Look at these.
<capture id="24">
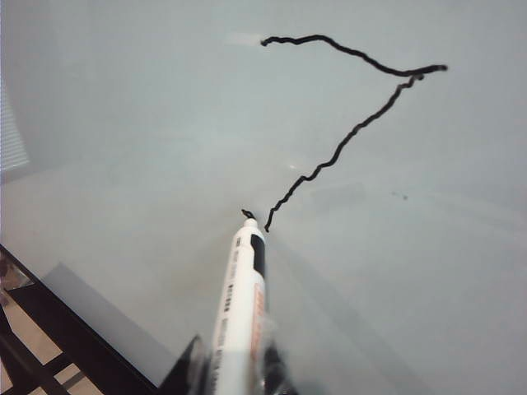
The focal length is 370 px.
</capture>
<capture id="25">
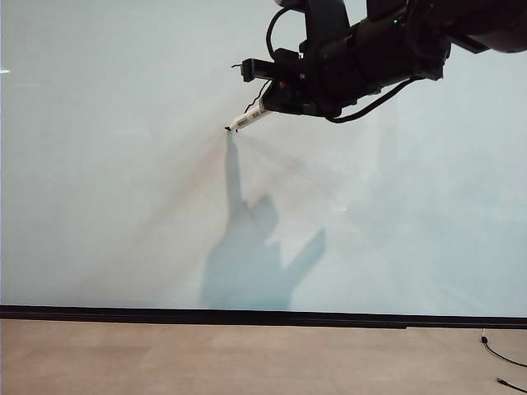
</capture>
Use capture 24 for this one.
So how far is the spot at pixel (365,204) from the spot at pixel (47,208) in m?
0.338
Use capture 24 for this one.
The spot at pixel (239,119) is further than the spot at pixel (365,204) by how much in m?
0.024
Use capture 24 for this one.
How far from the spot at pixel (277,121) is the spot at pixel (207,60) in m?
0.045
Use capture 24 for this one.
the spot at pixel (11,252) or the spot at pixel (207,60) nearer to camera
spot at pixel (207,60)
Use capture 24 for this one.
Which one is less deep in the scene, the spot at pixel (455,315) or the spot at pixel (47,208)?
spot at pixel (455,315)
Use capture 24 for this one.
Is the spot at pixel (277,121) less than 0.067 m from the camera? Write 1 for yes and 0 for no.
0
